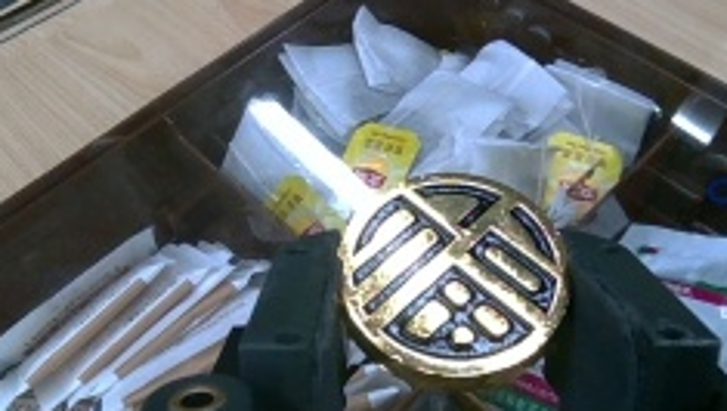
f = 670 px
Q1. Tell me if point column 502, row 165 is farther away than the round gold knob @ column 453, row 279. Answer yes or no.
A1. Yes.

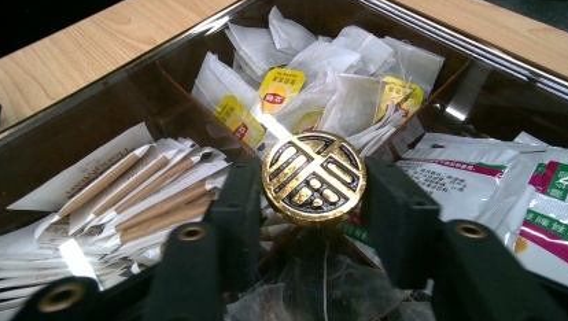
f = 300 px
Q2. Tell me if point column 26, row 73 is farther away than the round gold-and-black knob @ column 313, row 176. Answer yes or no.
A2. Yes.

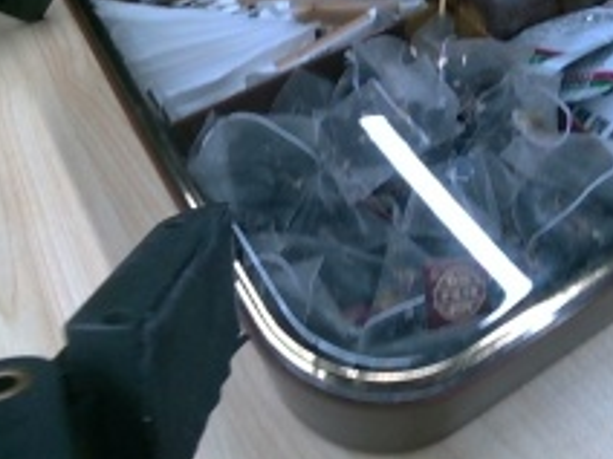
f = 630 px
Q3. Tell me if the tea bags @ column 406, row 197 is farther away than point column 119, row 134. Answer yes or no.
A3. No.

